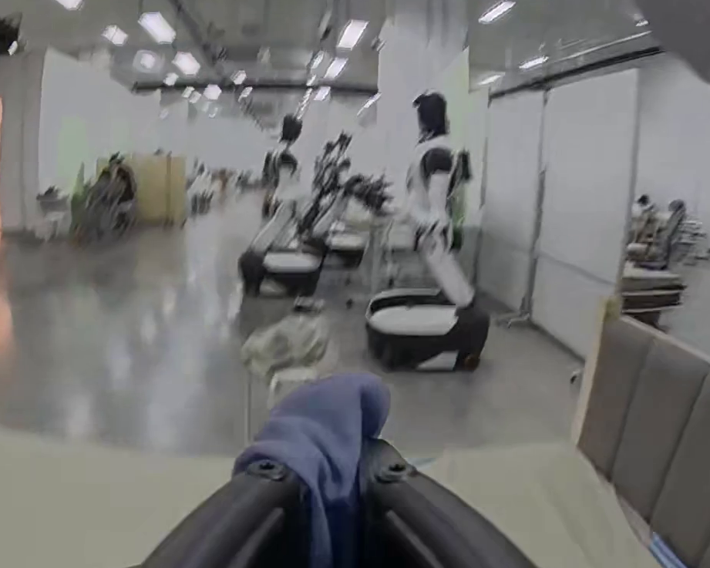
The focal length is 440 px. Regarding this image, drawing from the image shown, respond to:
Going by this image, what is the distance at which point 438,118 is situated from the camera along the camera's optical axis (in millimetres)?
2311

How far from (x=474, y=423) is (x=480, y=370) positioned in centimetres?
61.0

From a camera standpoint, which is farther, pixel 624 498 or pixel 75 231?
pixel 75 231

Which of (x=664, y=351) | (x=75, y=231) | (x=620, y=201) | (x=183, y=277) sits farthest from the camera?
(x=75, y=231)

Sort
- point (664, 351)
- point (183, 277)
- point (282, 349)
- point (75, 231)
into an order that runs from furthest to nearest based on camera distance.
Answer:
point (75, 231)
point (183, 277)
point (282, 349)
point (664, 351)

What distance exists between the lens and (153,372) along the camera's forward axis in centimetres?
238.6

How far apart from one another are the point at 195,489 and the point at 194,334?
235.0 cm

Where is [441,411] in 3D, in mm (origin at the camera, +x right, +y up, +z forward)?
(425, -624, 2077)

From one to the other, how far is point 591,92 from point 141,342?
341.2 centimetres

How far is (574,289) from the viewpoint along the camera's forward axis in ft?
8.82

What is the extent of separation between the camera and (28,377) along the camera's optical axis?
209.2 cm

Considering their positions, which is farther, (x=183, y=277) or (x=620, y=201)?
(x=183, y=277)

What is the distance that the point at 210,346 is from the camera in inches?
110.78

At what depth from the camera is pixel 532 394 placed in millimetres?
2220

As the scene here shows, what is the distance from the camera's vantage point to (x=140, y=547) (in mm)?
625

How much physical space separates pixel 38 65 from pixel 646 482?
7.88m

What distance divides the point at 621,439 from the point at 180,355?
8.190 feet

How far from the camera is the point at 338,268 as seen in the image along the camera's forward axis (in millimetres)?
4951

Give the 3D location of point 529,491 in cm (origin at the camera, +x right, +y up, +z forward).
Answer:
(38.3, -45.3, 84.6)

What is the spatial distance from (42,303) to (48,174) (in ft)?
11.52

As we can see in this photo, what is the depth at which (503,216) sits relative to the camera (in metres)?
3.69

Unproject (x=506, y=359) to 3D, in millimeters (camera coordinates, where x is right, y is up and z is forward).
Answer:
(963, -485, 2675)

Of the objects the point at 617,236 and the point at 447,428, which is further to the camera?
the point at 617,236
